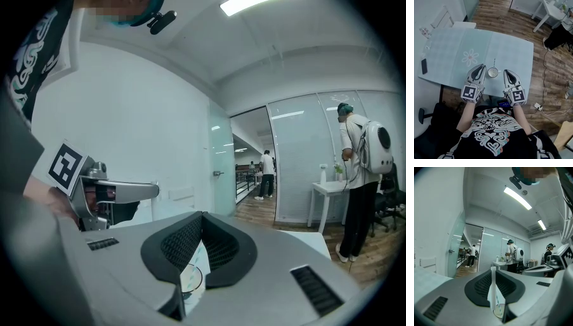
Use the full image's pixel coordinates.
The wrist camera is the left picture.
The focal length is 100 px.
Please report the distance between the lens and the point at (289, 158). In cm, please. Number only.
131.7
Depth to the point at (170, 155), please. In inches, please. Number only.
40.2
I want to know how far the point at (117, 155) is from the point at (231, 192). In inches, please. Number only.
73.7
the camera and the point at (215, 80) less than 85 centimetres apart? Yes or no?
No.
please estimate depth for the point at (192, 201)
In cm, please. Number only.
118.1
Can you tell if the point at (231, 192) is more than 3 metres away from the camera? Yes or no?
No.
